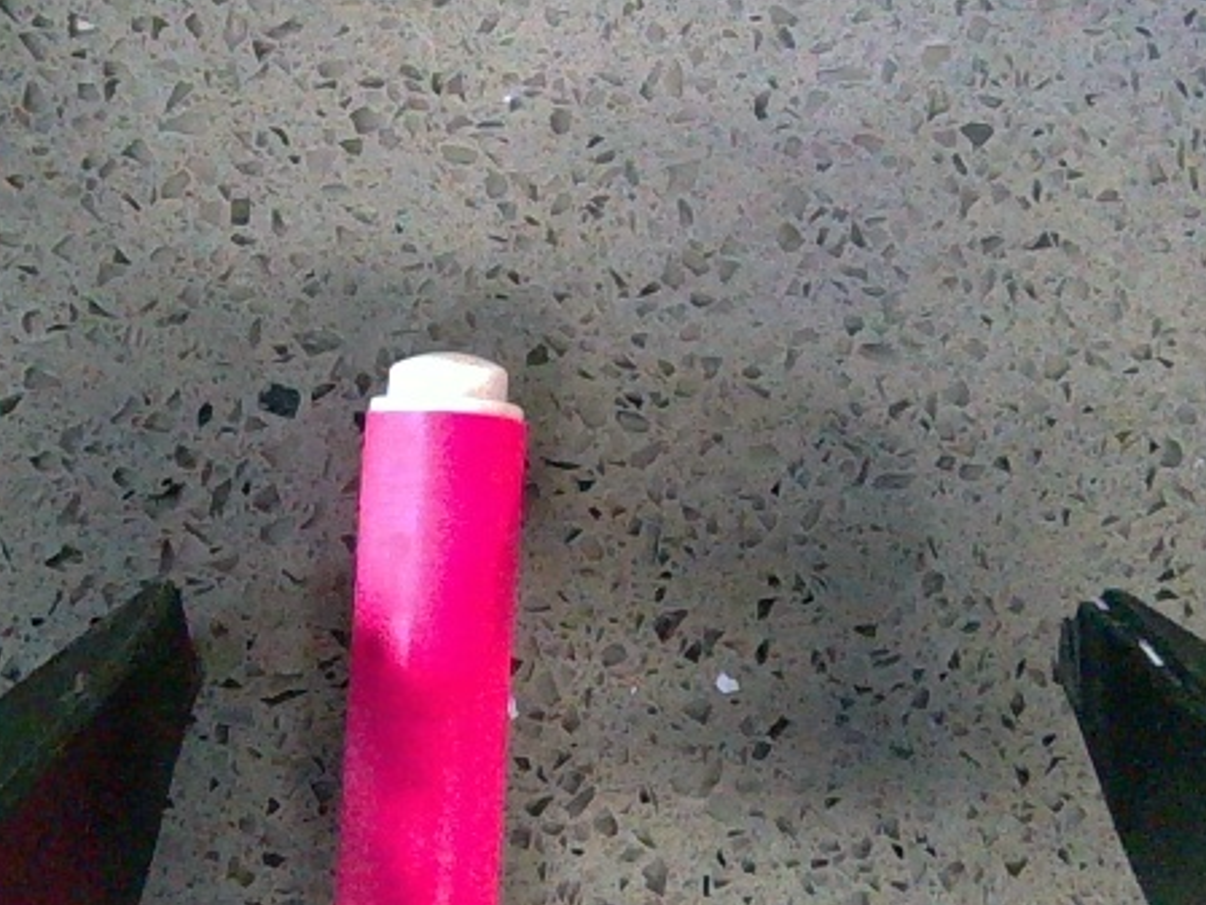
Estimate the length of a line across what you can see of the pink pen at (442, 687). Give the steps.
Real span ~ 1.4 cm
Endpoints: (354, 682), (509, 691)
Span in the image = sqrt((509 - 354)**2 + (691 - 682)**2) = 155 px
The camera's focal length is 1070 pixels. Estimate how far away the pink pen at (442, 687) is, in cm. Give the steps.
Depth = focal length * real span / span in the image = 1070 * 1.4 / 155 = 9.7 cm
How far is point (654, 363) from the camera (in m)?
0.117
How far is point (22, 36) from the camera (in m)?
0.108
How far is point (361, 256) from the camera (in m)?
0.112
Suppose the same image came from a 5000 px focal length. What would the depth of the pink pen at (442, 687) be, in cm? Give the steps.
Depth = focal length * real span / span in the image = 5000 * 1.4 / 155 = 45.2 cm
